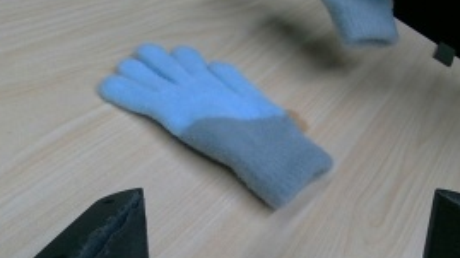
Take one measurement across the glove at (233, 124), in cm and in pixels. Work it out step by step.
Real span ≈ 13.0 cm
Opposite edges: (131, 58), (315, 177)
Span in the image = √((315 - 131)² + (177 - 58)²) = 219 px
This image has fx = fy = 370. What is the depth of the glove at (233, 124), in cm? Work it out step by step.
Distance = focal length · real span / span in the image = 370 · 13.0 / 219 = 22.0 cm
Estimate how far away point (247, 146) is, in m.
0.191
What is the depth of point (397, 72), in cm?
33.7
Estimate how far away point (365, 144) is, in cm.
25.5
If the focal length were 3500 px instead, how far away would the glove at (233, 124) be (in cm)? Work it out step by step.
Distance = focal length · real span / span in the image = 3500 · 13.0 / 219 = 207.8 cm
